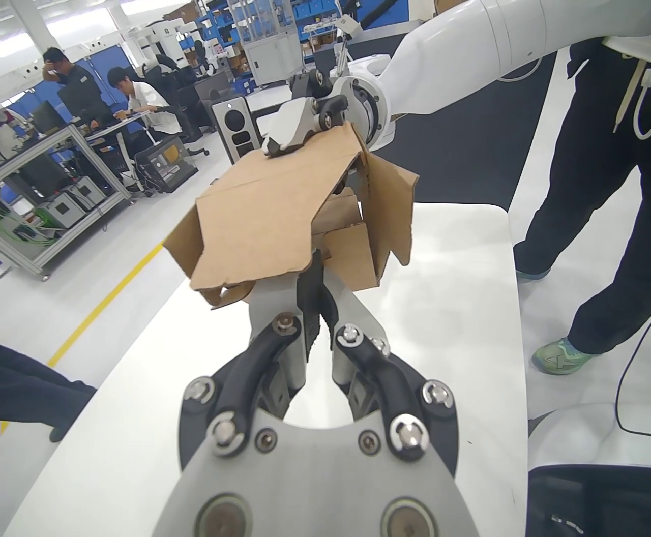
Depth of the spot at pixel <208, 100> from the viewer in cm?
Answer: 346.3
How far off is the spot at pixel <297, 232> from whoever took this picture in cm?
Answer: 8.8
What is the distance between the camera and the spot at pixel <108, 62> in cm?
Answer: 356.2
